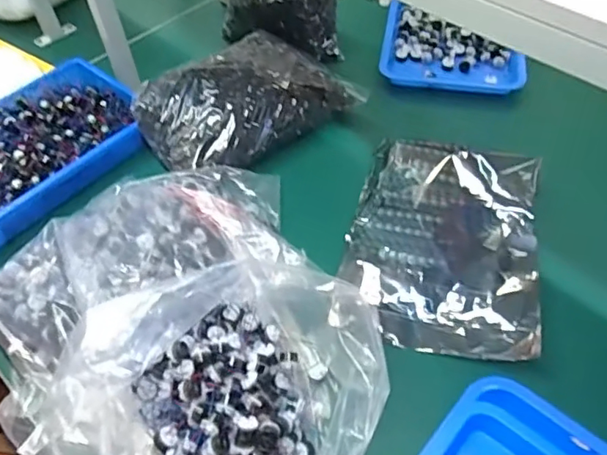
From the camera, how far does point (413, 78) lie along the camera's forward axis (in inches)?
39.88

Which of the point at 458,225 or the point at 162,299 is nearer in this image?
the point at 162,299

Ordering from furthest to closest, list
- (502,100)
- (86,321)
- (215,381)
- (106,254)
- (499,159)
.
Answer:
1. (502,100)
2. (499,159)
3. (106,254)
4. (215,381)
5. (86,321)

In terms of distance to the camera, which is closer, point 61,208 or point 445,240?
point 445,240

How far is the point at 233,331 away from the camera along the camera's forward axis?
25.38 inches

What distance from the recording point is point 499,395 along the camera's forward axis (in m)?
0.620

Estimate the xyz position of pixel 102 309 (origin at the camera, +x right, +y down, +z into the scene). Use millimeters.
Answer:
(-197, 80, 536)

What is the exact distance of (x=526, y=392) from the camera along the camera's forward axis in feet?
2.032

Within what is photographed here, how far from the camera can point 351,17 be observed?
1.174 m

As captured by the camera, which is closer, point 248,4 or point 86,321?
point 86,321

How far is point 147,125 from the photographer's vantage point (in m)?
0.891

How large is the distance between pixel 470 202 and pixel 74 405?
56.8 cm

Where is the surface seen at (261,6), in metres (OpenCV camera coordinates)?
(-0.078, -0.406, 1.010)

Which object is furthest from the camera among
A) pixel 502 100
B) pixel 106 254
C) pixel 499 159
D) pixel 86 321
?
pixel 502 100

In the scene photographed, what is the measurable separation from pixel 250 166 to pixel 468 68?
0.469 meters

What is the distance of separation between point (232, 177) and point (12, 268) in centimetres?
31.9

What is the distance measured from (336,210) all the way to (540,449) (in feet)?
1.768

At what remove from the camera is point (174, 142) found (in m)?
0.862

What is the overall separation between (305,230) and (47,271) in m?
0.458

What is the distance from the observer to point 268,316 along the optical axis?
0.667m

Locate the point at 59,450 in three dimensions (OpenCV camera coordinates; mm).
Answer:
(-229, 209, 515)

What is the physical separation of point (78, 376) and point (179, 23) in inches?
35.38

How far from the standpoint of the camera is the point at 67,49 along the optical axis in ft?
4.113
